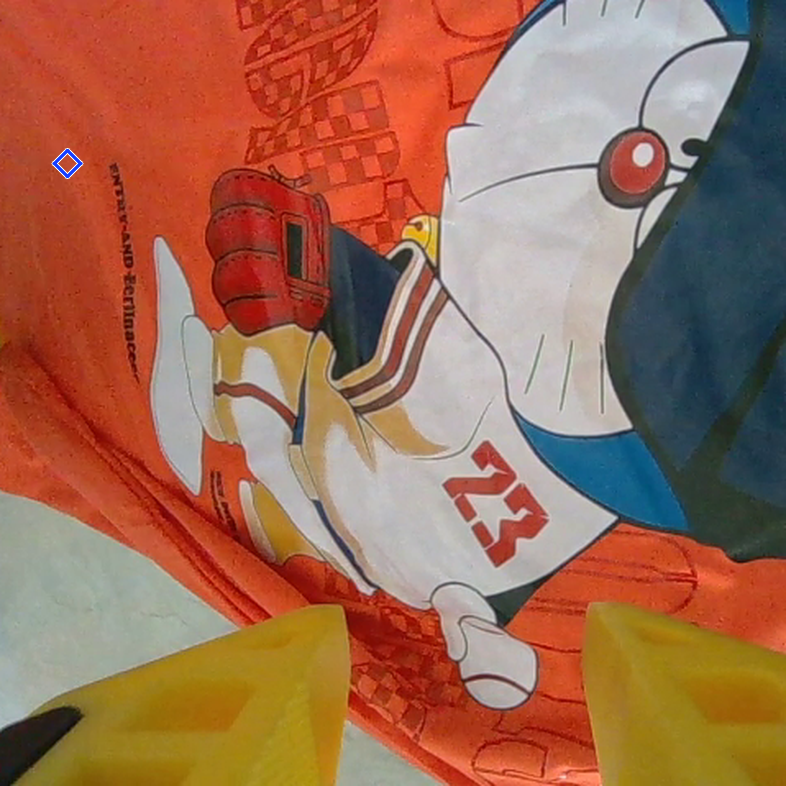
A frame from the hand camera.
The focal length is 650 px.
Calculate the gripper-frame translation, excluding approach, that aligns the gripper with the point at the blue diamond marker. left by 19.1 cm / up by 3.6 cm
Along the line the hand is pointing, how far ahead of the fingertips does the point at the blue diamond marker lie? 26.0 cm
